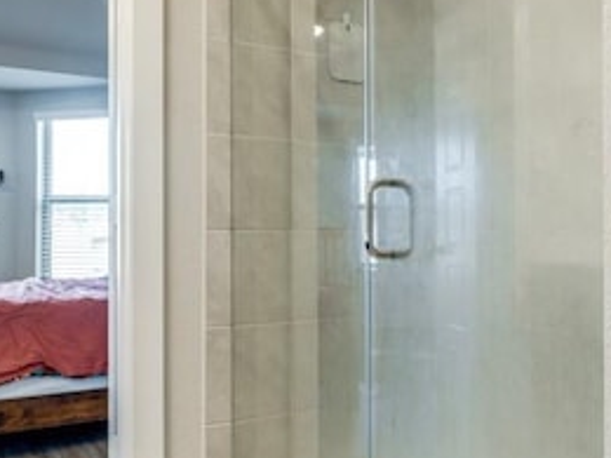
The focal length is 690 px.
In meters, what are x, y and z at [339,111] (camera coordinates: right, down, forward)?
(0.11, -0.37, 2.16)

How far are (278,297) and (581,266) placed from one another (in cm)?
97

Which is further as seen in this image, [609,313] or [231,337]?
[231,337]

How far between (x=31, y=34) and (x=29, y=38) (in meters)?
0.05

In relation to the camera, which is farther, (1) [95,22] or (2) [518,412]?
(1) [95,22]

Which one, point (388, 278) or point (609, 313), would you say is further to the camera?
point (388, 278)

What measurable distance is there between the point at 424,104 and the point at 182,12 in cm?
80

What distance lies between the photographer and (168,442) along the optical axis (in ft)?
7.09

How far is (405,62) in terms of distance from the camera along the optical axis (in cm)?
207

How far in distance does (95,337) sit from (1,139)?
3.32m

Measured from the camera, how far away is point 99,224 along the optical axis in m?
6.26

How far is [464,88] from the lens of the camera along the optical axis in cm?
207

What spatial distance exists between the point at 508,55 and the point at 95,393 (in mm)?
2540

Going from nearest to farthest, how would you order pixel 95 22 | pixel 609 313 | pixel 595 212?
pixel 609 313
pixel 595 212
pixel 95 22

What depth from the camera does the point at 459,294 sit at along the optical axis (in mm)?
2035

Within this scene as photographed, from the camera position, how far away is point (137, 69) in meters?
2.06

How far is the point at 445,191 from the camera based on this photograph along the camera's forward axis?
78.8 inches

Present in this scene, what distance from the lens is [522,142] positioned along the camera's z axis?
6.37 ft

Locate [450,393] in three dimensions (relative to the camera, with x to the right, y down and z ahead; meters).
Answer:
(0.44, 0.48, 2.08)

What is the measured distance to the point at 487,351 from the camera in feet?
6.68

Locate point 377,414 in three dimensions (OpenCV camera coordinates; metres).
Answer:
(0.22, 0.53, 2.07)

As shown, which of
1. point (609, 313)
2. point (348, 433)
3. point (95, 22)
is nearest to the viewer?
point (609, 313)

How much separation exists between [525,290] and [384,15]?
3.02 feet
